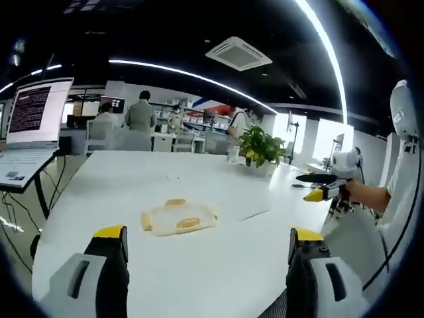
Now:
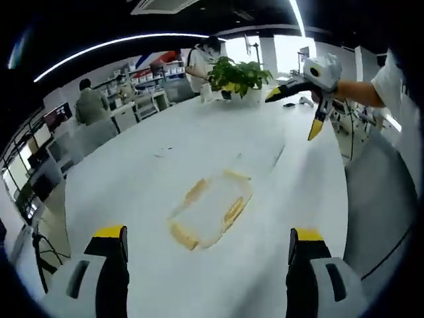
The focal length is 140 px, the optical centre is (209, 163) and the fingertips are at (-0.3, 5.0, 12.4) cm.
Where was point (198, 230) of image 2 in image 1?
[156, 223]
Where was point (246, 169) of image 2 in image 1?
[219, 212]
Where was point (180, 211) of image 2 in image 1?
[156, 210]
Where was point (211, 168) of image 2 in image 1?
[196, 199]
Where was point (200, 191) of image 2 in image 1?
[177, 206]
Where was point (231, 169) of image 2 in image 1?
[208, 205]
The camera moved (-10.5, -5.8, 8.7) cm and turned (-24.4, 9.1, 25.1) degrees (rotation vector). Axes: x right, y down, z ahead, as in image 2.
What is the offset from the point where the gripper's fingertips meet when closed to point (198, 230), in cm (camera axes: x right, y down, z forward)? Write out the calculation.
Same point in image 1: (156, 223)
Lens distortion: too large to triangulate
Depth by eye ~ 24.0 cm
Right of the camera ~ -2.2 cm
Down from the camera ~ 12.5 cm
From the fingertips = (right, down, depth) - fingertips = (-2.2, 12.5, 24.0) - (-0.3, 5.0, 12.4) = (-1.9, 7.5, 11.6) cm
Would the fingertips close on that exact spot? no
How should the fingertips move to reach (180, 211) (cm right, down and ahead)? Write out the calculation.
Same point in image 1: (156, 210)
Lens distortion: too large to triangulate
Depth by eye ~ 28.1 cm
Right of the camera ~ -6.2 cm
Down from the camera ~ 10.1 cm
From the fingertips = (right, down, depth) - fingertips = (-6.2, 10.1, 28.1) - (-0.3, 5.0, 12.4) = (-5.9, 5.1, 15.7) cm
Would the fingertips close on that exact spot? no
